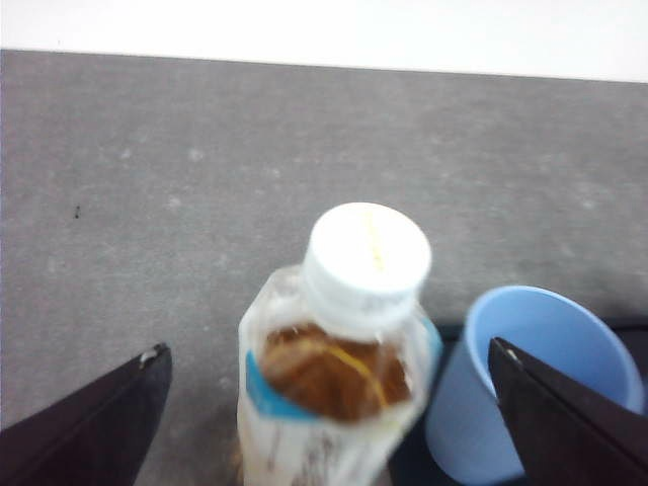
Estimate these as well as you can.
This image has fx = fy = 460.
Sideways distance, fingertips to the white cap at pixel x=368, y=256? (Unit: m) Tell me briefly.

About 0.008 meters to the right, I think.

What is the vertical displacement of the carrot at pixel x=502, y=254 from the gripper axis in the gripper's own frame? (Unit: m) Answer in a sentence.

This image doesn't seem to have a carrot in it.

